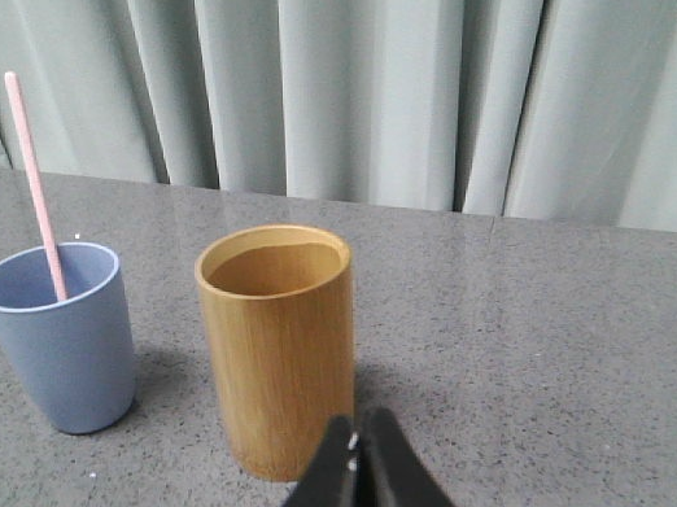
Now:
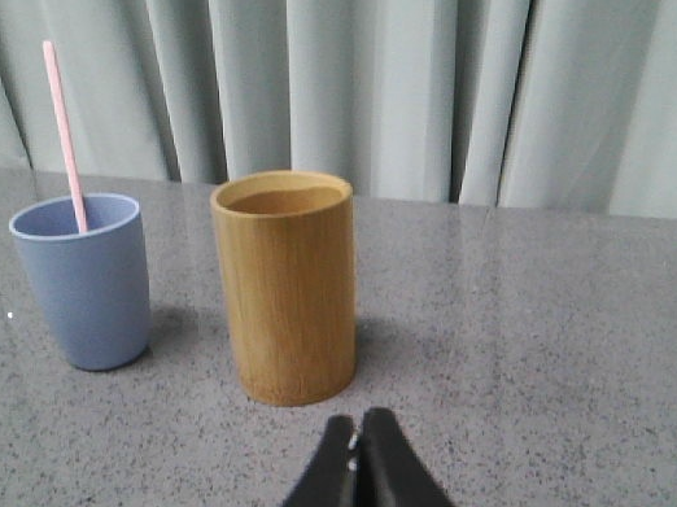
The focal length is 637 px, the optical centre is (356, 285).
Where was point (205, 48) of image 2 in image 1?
[192, 42]
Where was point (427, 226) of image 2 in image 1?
[429, 242]
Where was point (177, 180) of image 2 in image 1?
[165, 183]
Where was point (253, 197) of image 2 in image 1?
[243, 258]
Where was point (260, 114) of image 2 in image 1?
[251, 114]
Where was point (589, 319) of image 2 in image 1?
[602, 365]
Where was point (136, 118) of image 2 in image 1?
[120, 118]
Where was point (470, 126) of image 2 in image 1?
[475, 132]
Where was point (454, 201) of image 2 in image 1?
[458, 210]
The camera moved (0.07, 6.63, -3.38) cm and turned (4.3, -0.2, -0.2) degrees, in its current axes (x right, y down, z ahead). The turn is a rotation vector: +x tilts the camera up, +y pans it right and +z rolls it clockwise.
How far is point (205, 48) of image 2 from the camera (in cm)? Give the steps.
Same point in image 1: (192, 42)
Lens distortion: small
Without the rotation = (192, 42) rotated by (-4.3, 0.2, 0.2) degrees = (199, 95)
Shift in y = 95 − 48 = 47 px
Pixels from centre = 95 − 285 = -190 px
Depth = (focal length × move down − pixels from centre × move ahead) ÷ shift = (637 × 6.63 − (-190) × (-3.38)) ÷ 47 = (4223.31 − 642.2) ÷ 47 = 3581.11 ÷ 47 = 76.2 cm
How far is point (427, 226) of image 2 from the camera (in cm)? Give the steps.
Same point in image 1: (429, 242)
Lens distortion: small
Without the rotation = (429, 242) rotated by (-4.3, 0.2, 0.2) degrees = (431, 290)
Shift in y = 290 − 226 = 64 px
Pixels from centre = 290 − 285 = 5 px
Depth = (focal length × move down − pixels from centre × move ahead) ÷ shift = (637 × 6.63 − 5 × (-3.38)) ÷ 64 = (4223.31 − (-16.9)) ÷ 64 = 4240.21 ÷ 64 = 66.3 cm
